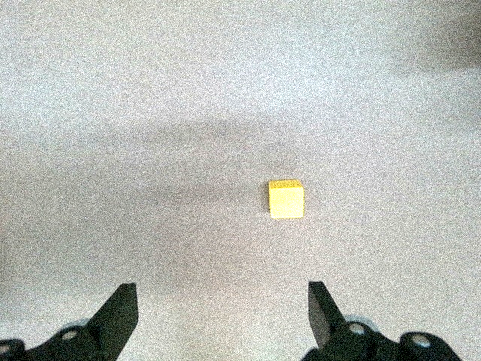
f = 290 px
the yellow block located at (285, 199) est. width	54 mm
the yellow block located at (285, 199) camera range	449 mm
